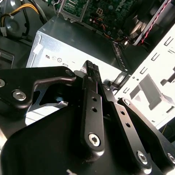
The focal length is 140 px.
the power supply at (80, 44) depth (from camera)	22 cm
nearest pick (the surface at (67, 169), the surface at (97, 114))	the surface at (67, 169)
the surface at (49, 136) range from camera	7 cm
lens-to-surface at (171, 64) distance	38 cm
the surface at (167, 85) depth value	40 cm
the surface at (170, 70) camera distance	39 cm
the surface at (23, 58) z-depth	29 cm
straight-line distance the power supply at (80, 44) to the surface at (167, 85)	30 cm
